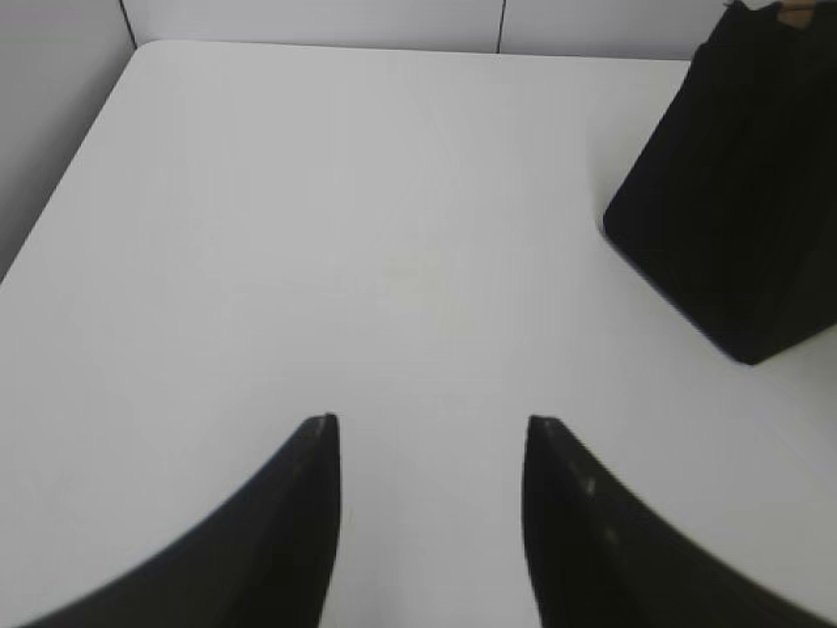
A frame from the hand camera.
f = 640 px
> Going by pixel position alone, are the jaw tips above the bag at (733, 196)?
nope
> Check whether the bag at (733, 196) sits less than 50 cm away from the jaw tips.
yep
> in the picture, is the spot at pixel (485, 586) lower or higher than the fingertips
lower
